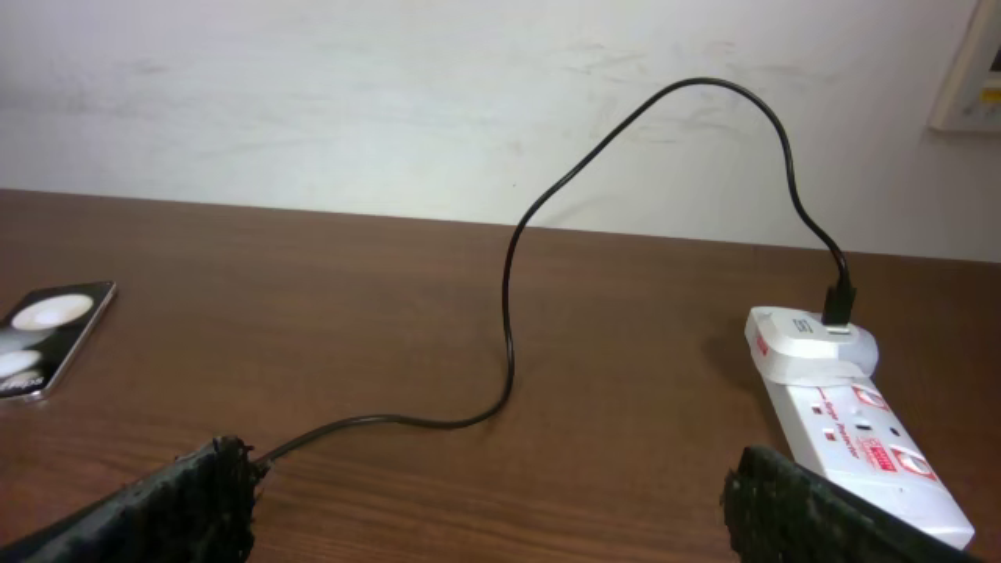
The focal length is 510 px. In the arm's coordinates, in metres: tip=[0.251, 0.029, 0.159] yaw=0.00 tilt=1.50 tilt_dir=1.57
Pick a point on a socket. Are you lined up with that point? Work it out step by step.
Socket: pixel (853, 443)
Where the gripper would land if lowered straight down: below the picture
Offset right in the picture ≈ 0.207 m
Offset up in the picture ≈ 0.146 m
Picture right, in the arm's axes = (cos(yaw), sin(yaw)) = (cos(0.00), sin(0.00)) = (1.000, 0.000)
Picture up, in the arm's axes = (-sin(yaw), cos(yaw)) = (0.000, 1.000)
Move = offset right · picture right + offset up · picture up = 0.207 · (1.000, 0.000) + 0.146 · (0.000, 1.000) = (0.207, 0.146) m
Target = tip + move = (0.251, 0.029) + (0.207, 0.146) = (0.458, 0.175) m
Distance to move = √(0.207² + 0.146²) = 0.253 m
Lined up (within 0.02 m)? 0.253 ≥ 0.02, so no
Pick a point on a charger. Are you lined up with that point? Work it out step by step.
Charger: pixel (509, 327)
Where the gripper would land if lowered straight down: below the picture
Offset right in the picture ≈ 0.010 m
Offset up in the picture ≈ 0.291 m
Picture right, in the arm's axes = (cos(yaw), sin(yaw)) = (cos(0.00), sin(0.00)) = (1.000, 0.000)
Picture up, in the arm's axes = (-sin(yaw), cos(yaw)) = (0.000, 1.000)
Move = offset right · picture right + offset up · picture up = 0.010 · (1.000, 0.000) + 0.291 · (0.000, 1.000) = (0.010, 0.291) m
Target = tip + move = (0.251, 0.029) + (0.010, 0.291) = (0.261, 0.320) m
Distance to move = √(0.010² + 0.291²) = 0.291 m
Lined up (within 0.02 m)? 0.291 ≥ 0.02, so no
